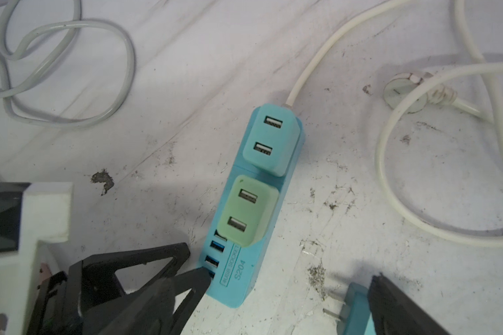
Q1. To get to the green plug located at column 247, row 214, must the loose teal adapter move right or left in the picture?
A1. left

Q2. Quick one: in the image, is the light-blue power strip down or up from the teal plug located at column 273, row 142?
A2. down

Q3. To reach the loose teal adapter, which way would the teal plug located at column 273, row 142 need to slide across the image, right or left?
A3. right

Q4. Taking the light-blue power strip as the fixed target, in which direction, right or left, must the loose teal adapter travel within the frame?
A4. left

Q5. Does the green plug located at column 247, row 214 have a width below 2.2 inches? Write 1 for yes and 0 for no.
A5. 1

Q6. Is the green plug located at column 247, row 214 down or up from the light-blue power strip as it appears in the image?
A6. up

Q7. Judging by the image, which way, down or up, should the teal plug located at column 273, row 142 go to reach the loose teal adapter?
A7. down

